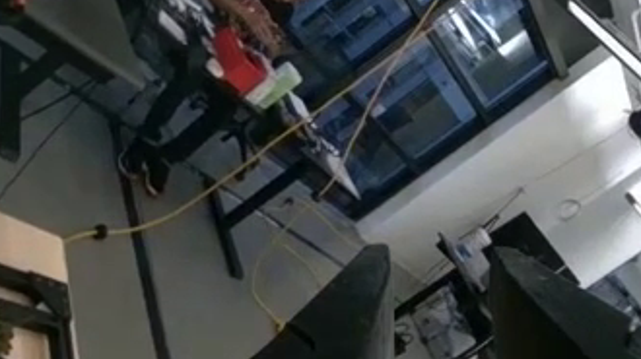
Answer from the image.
From the viewpoint of this photo, pixel (208, 117) is 327 cm away.
Measured from the camera, pixel (224, 94) is 261 cm away.
Of pixel (608, 96) and pixel (41, 132), the one with the larger depth is pixel (608, 96).
Comparing how far pixel (74, 154) and pixel (49, 325) are from the camera, the nearer is pixel (49, 325).
Taking depth into account, pixel (49, 325) and pixel (4, 90) are 214 cm apart.
In this image, the depth of pixel (4, 90) is roughly 269 cm.
A straight line from pixel (208, 117) to pixel (224, 94) would be 68 cm long.
